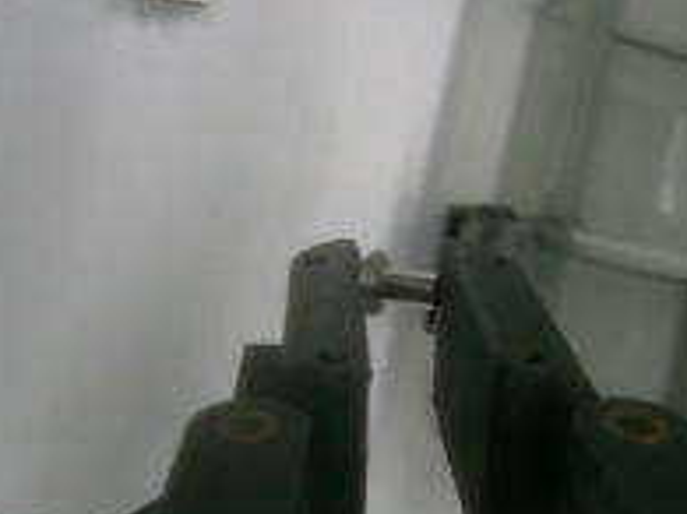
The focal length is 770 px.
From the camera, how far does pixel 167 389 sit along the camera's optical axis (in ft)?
0.503

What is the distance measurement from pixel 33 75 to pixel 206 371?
0.067m

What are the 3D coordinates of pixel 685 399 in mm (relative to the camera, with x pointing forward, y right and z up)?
(170, 75, -31)

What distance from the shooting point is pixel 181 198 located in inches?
5.94

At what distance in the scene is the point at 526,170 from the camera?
16.1cm

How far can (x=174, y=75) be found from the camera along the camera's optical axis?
0.488 ft

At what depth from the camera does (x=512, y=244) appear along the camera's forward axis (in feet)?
0.433

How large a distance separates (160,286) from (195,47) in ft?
0.157

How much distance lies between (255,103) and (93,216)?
39mm

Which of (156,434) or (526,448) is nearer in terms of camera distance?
(526,448)

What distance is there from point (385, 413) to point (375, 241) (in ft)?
0.119

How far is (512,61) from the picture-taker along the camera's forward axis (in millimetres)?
159

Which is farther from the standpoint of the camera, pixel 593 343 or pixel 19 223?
pixel 593 343

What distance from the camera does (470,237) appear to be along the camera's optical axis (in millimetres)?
140

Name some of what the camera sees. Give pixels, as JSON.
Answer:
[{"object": "small silver pin", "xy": [396, 286]}]

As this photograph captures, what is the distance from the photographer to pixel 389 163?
157mm

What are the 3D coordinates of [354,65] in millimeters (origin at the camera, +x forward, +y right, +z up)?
(154, 2, 39)
